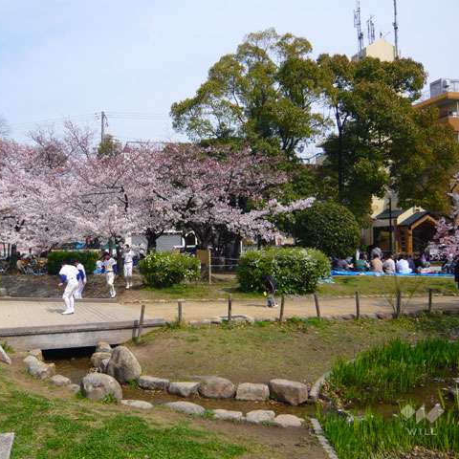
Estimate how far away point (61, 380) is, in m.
9.633
